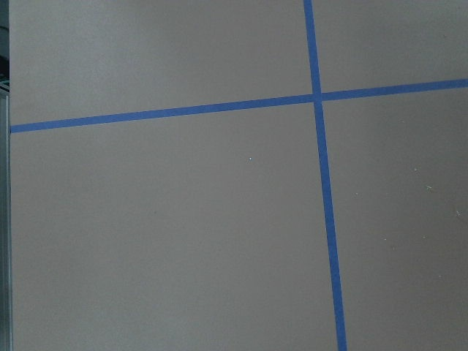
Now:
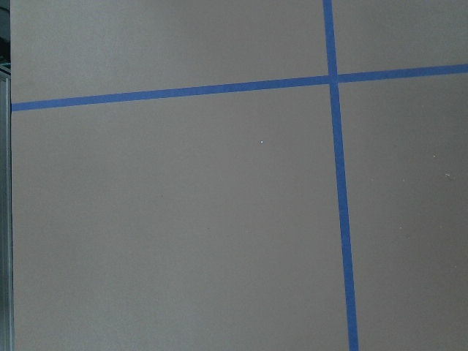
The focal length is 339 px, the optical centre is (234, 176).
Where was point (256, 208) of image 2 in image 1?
[246, 222]
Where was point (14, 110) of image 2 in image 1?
[13, 131]
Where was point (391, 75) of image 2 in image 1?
[372, 93]
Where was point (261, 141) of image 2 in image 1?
[250, 157]
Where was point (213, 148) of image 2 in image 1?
[204, 164]
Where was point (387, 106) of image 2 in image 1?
[369, 122]
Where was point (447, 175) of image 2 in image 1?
[428, 187]
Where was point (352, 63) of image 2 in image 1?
[335, 82]
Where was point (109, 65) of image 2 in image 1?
[103, 87]
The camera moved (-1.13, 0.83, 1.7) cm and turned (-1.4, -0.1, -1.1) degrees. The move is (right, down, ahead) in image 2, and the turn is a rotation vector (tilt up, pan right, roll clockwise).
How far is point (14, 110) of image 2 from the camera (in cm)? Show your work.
In image 1: (13, 131)
Lens distortion: small
With the camera's turn undone = (13, 131) rotated by (1.4, 0.1, 1.1) degrees = (14, 118)
Shift in y = 118 - 110 = 8 px, too small to triangulate
Depth by eye ≈ 42.4 cm
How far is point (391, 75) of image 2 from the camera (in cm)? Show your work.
In image 1: (372, 93)
Lens distortion: small
With the camera's turn undone = (372, 93) rotated by (1.4, 0.1, 1.1) degrees = (375, 87)
Shift in x = 375 - 391 = -16 px
Pixels from centre = 375 - 234 = 141 px
Depth = (focal length * move right - pixels from centre * move ahead) / shift = (339 * (-1.13) - 141 * 1.7) / (-16) = (-383.07 - 239.7) / (-16) = -622.77 / (-16) = 38.9 cm
